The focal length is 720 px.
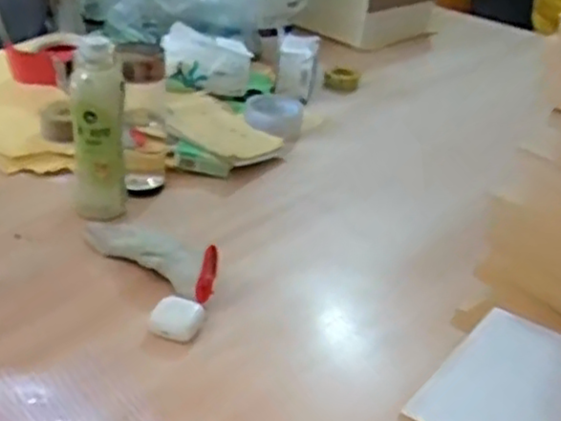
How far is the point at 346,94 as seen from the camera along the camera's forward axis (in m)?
1.340

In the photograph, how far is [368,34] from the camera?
1544 millimetres

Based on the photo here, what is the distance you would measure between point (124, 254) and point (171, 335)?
0.131 meters

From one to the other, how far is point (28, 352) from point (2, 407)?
0.096m

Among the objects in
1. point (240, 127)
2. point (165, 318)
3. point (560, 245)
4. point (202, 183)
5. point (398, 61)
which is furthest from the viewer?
point (398, 61)

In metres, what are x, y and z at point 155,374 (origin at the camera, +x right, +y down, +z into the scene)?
(-0.115, 0.151, 0.657)

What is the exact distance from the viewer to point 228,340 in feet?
2.303

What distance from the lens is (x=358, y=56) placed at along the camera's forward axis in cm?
156.2

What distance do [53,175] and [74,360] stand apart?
350 mm

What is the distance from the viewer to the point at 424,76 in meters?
1.608

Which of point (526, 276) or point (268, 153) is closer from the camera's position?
point (526, 276)

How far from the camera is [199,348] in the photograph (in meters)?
0.690

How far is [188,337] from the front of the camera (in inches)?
27.33

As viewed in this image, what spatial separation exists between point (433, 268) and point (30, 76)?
2.518 ft

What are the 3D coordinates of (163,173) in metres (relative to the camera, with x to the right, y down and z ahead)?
(-0.156, -0.049, 0.953)

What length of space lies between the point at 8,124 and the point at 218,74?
339mm

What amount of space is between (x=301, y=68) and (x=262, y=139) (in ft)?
0.831

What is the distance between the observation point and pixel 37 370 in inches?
25.13

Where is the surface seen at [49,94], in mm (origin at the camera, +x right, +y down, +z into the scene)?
(-361, -182, 1107)

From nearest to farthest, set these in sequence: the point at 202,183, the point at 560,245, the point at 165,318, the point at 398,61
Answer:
the point at 560,245, the point at 165,318, the point at 202,183, the point at 398,61

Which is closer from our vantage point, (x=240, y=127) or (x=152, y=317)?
(x=152, y=317)

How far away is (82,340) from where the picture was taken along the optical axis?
0.681 m

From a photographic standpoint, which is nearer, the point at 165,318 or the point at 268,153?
the point at 165,318
